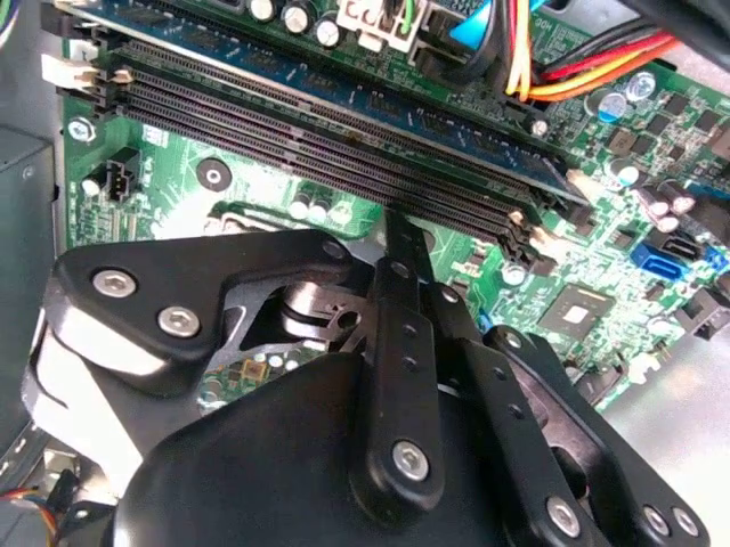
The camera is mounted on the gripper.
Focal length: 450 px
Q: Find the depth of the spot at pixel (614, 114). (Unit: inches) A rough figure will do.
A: 5 in
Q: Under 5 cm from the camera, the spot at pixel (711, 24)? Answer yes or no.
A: No
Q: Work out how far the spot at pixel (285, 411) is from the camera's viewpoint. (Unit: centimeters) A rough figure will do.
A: 7 cm
